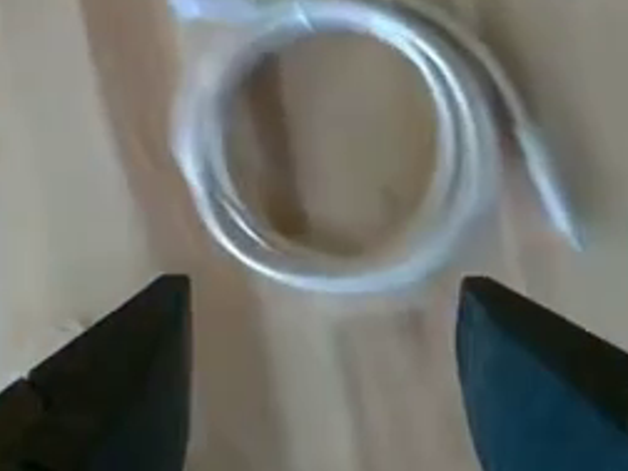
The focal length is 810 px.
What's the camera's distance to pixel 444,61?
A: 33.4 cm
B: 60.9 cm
A
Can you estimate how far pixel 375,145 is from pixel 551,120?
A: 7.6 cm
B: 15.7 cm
A
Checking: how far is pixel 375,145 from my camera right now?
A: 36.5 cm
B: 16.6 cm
A
